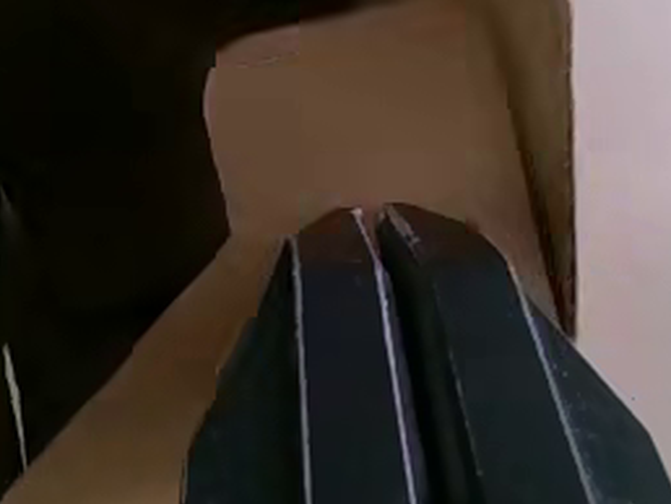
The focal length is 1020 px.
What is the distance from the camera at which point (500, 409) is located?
6.7cm

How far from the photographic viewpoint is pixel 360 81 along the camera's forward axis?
0.111 m

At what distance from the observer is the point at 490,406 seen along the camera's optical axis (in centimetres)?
6.7

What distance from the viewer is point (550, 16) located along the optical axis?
10.9 cm

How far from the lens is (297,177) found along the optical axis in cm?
10.5

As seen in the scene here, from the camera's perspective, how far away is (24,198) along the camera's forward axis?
16.3 cm

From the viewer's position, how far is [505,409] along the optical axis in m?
0.067

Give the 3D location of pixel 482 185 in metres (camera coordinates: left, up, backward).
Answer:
(-0.015, 0.007, -0.108)

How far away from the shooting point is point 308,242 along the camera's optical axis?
0.093 meters

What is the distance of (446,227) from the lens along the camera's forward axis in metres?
0.096
